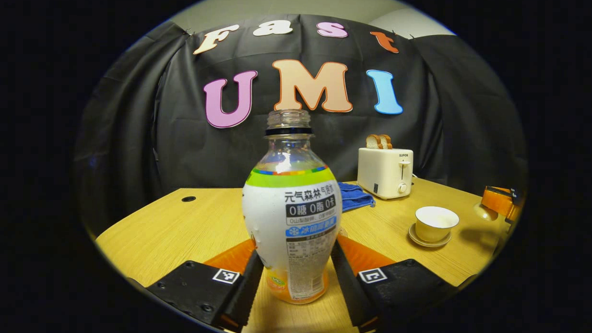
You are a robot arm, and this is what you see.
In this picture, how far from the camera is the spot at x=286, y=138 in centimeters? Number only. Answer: 9.4
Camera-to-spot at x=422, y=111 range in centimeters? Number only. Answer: 66.1
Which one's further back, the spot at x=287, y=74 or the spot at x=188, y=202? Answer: spot at x=287, y=74
